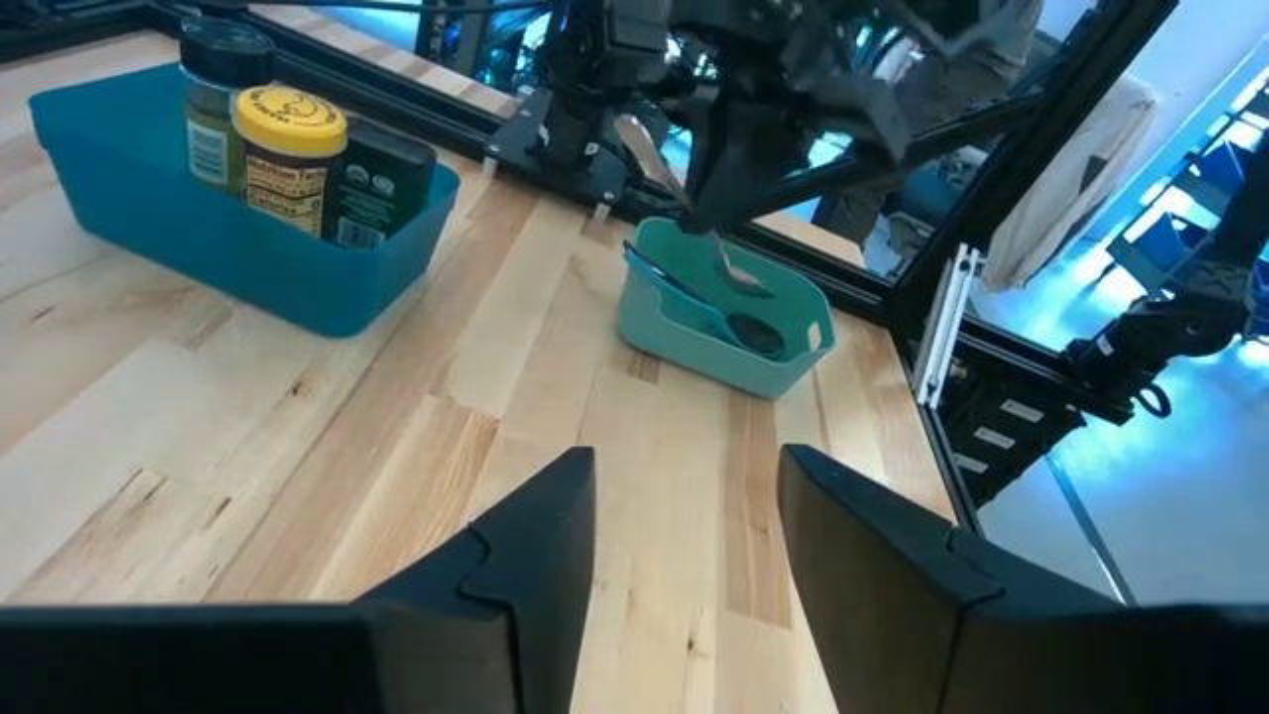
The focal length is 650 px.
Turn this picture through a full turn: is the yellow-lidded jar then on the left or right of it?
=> Left
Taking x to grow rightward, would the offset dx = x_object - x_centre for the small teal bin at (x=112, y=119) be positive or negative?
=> Negative
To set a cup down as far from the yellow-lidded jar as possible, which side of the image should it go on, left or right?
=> Right
